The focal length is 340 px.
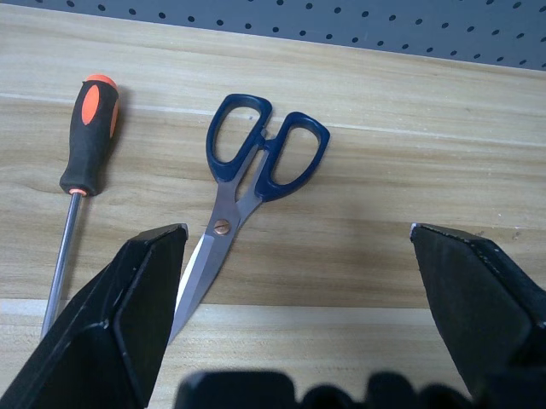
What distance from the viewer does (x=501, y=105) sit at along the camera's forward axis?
274mm

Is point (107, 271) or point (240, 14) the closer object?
point (107, 271)

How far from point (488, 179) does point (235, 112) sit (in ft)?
0.60

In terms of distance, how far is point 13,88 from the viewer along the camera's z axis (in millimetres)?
216

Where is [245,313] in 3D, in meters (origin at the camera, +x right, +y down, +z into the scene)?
(-0.014, 0.056, 0.172)

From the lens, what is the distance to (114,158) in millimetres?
204

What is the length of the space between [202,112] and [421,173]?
15.6 centimetres

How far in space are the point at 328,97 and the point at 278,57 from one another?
54 millimetres

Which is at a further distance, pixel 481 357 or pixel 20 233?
pixel 20 233

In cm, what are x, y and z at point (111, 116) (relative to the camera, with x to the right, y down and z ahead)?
(-9.8, -5.4, 20.1)

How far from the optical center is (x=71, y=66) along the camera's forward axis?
0.23 metres

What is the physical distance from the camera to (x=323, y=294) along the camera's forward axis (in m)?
0.18

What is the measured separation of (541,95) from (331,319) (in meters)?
0.28

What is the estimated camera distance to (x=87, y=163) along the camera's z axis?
0.607ft

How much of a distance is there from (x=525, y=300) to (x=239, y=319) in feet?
0.43

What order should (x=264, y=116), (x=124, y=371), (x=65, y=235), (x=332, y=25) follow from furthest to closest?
(x=332, y=25) → (x=264, y=116) → (x=65, y=235) → (x=124, y=371)

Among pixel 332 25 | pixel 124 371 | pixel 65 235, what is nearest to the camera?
pixel 124 371

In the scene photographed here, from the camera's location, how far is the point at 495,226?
217 millimetres

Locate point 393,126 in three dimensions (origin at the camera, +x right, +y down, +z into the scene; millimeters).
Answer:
(88, -58, 246)

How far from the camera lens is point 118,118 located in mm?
218

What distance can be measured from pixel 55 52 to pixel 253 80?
0.468 ft

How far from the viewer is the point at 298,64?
10.45 inches
